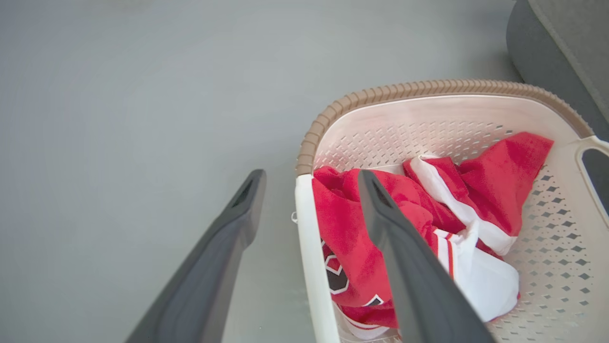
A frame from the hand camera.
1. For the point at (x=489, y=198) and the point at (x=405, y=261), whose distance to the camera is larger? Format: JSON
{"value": "point at (x=489, y=198)"}
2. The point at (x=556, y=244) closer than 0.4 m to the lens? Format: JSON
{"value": true}
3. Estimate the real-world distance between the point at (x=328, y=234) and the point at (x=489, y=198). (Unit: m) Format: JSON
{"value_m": 0.159}
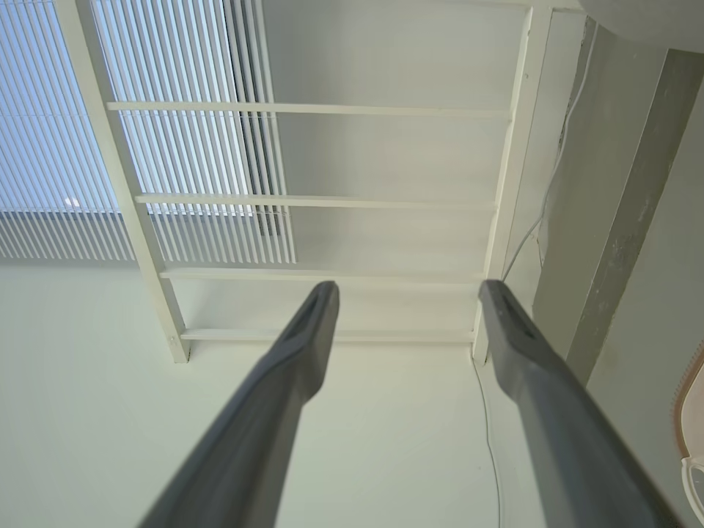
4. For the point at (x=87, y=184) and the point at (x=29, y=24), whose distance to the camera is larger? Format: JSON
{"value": "point at (x=87, y=184)"}
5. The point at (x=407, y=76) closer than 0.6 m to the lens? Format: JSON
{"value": false}
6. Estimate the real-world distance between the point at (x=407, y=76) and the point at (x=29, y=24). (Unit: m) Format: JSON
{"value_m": 0.909}
